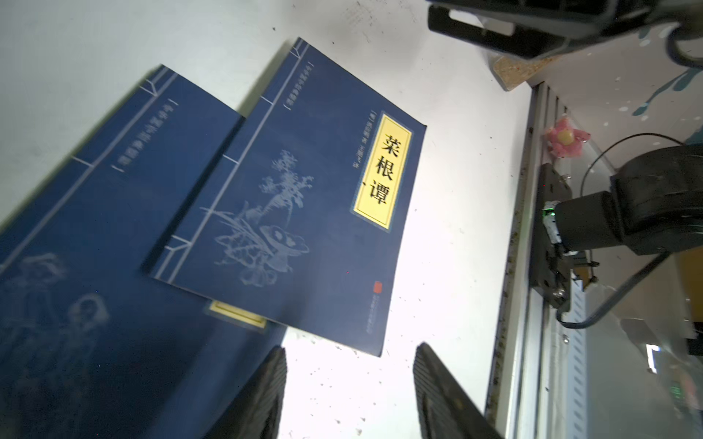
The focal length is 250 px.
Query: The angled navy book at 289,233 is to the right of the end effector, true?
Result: no
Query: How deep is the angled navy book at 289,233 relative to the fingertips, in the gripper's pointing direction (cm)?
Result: 6.4 centimeters
